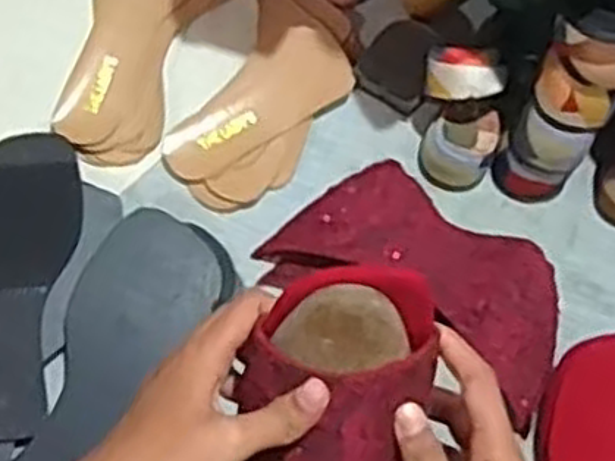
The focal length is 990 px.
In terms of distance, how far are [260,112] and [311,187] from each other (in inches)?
2.61

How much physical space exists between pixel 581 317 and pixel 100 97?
1.225ft

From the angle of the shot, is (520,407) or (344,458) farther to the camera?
(520,407)

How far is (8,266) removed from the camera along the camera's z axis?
0.662 m

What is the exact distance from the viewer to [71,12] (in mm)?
726

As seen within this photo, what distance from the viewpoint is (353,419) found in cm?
44.8

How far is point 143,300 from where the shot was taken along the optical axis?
67.3 centimetres

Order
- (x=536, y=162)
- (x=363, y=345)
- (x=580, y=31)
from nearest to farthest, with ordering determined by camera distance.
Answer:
(x=363, y=345) → (x=580, y=31) → (x=536, y=162)

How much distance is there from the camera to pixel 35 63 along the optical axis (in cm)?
71.3

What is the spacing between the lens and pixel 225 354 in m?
0.459

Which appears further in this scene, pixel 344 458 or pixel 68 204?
pixel 68 204

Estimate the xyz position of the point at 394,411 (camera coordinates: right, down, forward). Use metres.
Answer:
(0.039, 0.082, 0.457)

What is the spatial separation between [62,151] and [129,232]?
7.7cm

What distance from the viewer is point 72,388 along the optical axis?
0.648m

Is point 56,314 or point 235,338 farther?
point 56,314

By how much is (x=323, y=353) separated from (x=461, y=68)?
30.4cm

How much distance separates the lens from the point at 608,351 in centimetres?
65.6

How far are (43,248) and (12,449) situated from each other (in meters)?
0.135

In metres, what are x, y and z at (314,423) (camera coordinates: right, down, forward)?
(0.003, 0.086, 0.446)

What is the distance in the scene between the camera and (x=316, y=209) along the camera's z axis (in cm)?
69.7

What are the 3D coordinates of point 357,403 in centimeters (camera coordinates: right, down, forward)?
(2.2, 7.7, 44.8)

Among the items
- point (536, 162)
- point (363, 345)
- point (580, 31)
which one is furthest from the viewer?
point (536, 162)

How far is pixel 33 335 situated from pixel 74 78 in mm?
190
